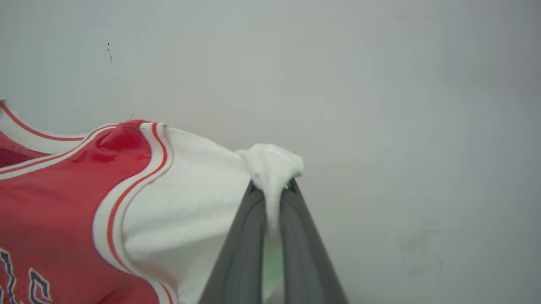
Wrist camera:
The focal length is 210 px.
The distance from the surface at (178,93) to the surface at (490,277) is 881 mm.
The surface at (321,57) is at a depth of 374 mm.
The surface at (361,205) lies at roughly 454 mm from the camera.
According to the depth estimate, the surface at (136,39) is 393 mm from the camera.
